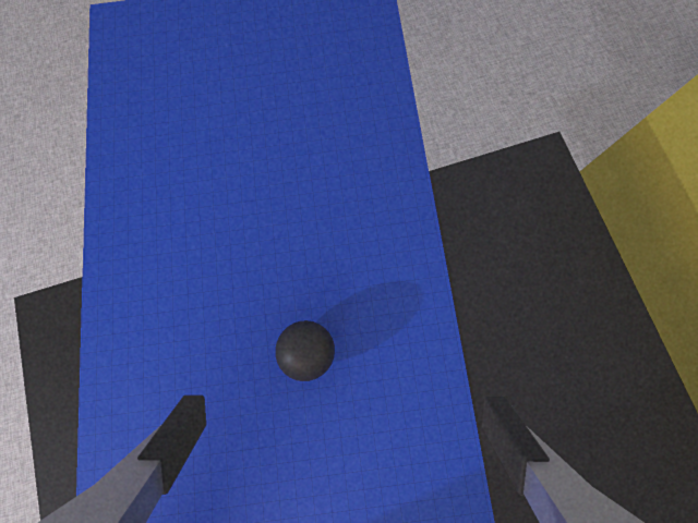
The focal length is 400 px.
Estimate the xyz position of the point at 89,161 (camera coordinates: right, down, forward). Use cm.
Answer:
(-30.1, -11.6, 46.1)

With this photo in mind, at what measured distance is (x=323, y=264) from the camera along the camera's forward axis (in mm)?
426

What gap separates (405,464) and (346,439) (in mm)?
61

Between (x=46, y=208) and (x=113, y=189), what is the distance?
1.053 meters

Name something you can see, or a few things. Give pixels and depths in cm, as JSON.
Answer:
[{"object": "ball", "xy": [304, 351], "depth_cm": 35.1}]

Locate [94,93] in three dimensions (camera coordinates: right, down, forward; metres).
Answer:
(-0.309, -0.205, 0.481)

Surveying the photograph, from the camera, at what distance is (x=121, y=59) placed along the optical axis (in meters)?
0.491

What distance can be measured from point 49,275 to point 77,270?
0.283ft

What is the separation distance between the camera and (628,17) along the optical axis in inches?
53.20

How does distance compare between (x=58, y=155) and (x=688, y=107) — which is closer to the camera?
(x=688, y=107)

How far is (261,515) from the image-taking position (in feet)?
1.223

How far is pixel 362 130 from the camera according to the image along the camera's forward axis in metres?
0.461

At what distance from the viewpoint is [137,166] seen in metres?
0.458

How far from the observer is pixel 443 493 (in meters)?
0.373

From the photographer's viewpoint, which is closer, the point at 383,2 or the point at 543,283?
the point at 543,283

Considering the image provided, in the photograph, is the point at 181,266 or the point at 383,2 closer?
the point at 181,266

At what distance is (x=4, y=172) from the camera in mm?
1279

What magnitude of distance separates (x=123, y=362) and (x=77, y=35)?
1516 mm
